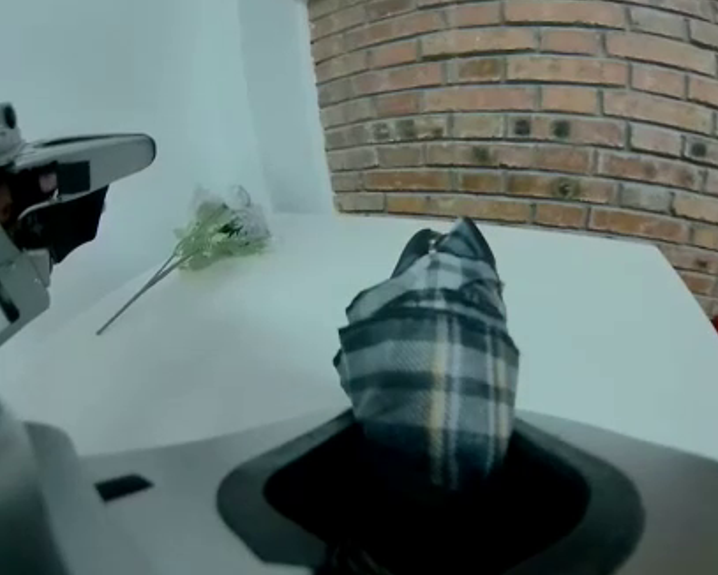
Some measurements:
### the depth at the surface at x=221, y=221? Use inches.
15.4 in

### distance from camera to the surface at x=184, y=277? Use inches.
15.6 in

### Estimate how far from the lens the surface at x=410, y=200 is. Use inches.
25.1 in

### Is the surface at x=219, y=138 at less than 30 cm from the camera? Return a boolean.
False

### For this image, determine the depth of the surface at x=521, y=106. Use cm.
39.1 cm

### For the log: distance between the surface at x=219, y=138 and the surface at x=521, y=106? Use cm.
68.4 cm

